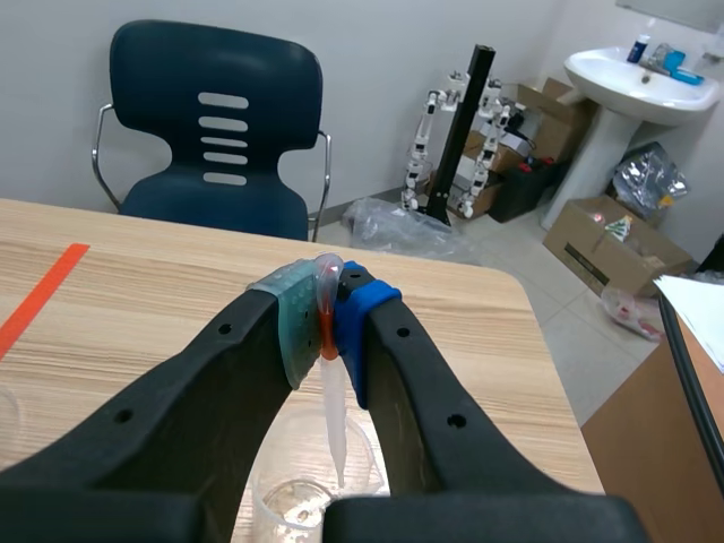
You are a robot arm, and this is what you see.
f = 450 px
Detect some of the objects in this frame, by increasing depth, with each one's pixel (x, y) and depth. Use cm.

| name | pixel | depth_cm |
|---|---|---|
| red tape strip | [24, 315] | 40.7 |
| dark blue chair | [227, 103] | 102.3 |
| clear plastic bag | [640, 316] | 159.2 |
| white pedestal sink | [628, 95] | 162.6 |
| clear plastic bag | [378, 225] | 171.9 |
| brown cardboard box | [578, 238] | 181.8 |
| clear plastic bag | [646, 180] | 185.6 |
| brown cardboard box | [506, 157] | 193.1 |
| brown cardboard box | [562, 129] | 200.2 |
| blue bottle | [635, 55] | 200.4 |

